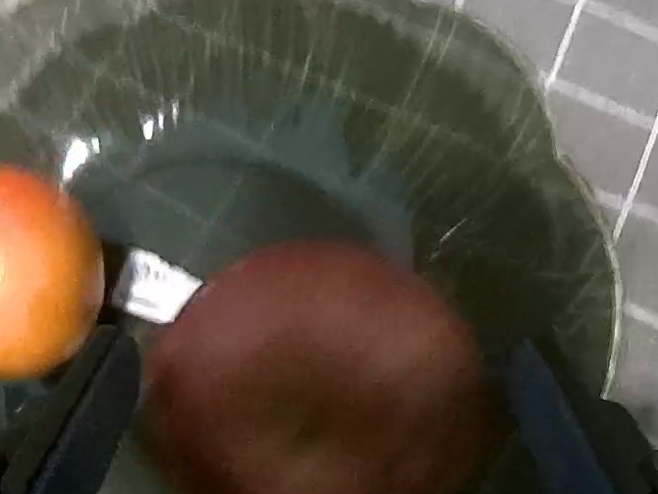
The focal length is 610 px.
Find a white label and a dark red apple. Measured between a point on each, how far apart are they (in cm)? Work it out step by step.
White label: pixel (152, 287), depth ≈ 19.3 cm
Dark red apple: pixel (319, 395), depth ≈ 11.7 cm
Offset across the image ≈ 5.6 cm
Depth offset = 19.3 - 11.7 = 7.6 cm
Distance = sqrt(offset across the image^2 + depth offset^2) = sqrt(5.6^2 + 7.6^2) = 9.4 cm
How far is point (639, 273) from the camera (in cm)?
15.8
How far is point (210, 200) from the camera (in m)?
0.20
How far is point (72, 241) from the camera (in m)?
0.16
